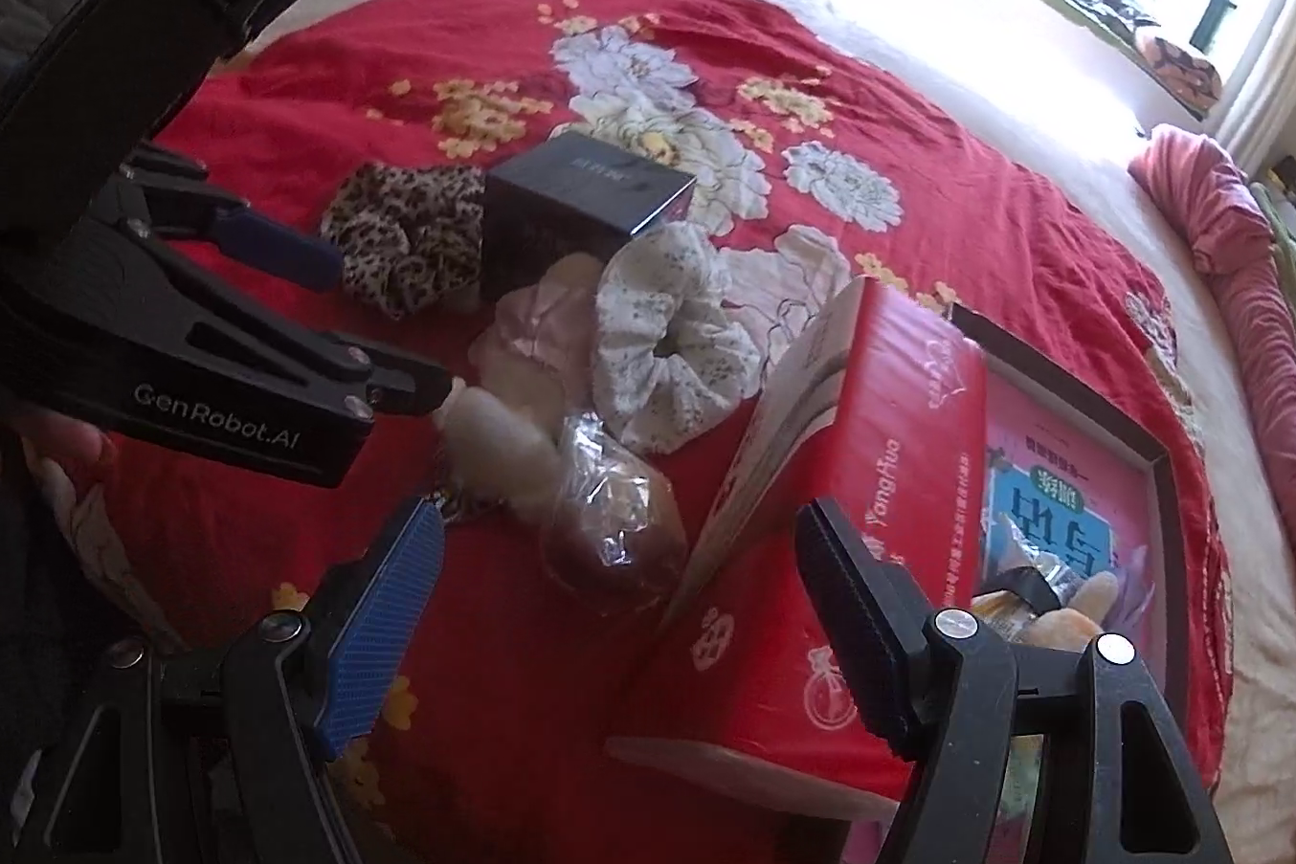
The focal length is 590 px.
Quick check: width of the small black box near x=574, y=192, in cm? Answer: Around 9.3 centimeters, I'd say.
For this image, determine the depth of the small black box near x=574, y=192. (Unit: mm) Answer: I'd estimate 245 millimeters.
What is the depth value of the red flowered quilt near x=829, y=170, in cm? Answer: It's about 43.6 centimeters away.
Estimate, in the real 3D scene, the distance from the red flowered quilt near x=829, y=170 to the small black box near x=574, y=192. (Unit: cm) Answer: Straight line: 27.6 centimeters.
